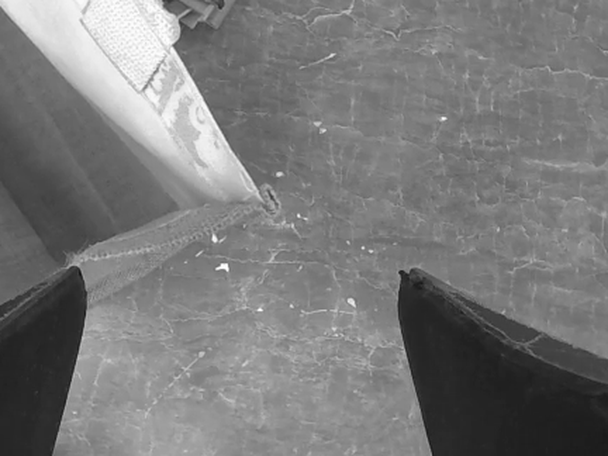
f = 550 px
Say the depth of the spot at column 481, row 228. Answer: 494 millimeters
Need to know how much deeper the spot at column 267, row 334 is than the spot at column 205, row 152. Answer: 243 millimeters
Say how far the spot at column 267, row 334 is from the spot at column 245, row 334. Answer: 19 millimeters
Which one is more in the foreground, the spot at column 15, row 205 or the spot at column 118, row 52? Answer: The spot at column 118, row 52
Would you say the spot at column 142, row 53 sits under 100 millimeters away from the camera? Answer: No
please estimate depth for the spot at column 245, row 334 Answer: 452 millimeters
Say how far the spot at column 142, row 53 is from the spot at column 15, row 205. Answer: 270 millimeters
